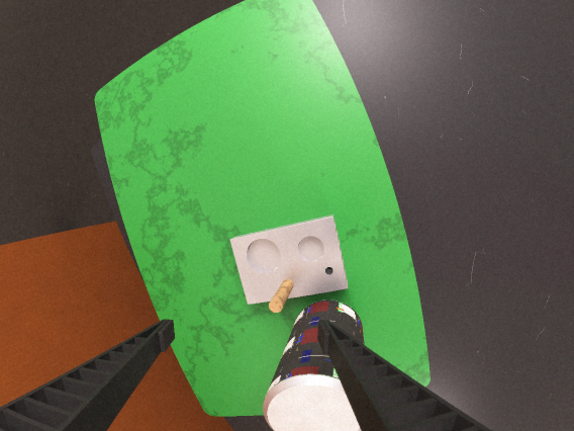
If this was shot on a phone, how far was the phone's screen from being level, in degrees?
12°
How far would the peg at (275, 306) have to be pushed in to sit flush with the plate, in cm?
5 cm
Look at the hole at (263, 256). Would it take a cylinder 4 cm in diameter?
no
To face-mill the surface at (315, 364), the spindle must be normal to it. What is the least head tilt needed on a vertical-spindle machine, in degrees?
90°
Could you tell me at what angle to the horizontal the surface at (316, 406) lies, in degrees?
0°
